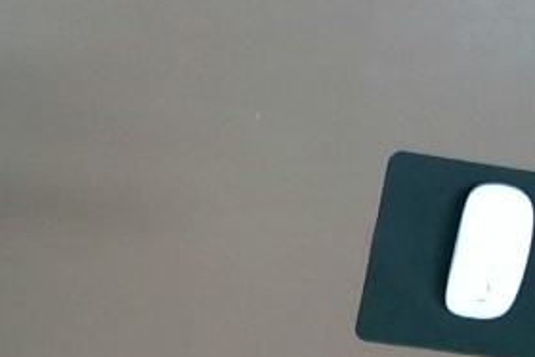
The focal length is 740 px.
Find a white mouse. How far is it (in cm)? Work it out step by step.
Pixel: (497, 212)
Edges: (476, 318), (506, 185)
Size in pixels = √((506 − 476)² + (318 − 185)²) = 136 px
True size ≈ 11.1 cm
Depth = focal length × true size / size in pixels = 740 × 11.1 / 136 = 60.4 cm
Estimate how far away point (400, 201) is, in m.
0.590
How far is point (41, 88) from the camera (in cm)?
56.0
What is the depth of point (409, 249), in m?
0.598
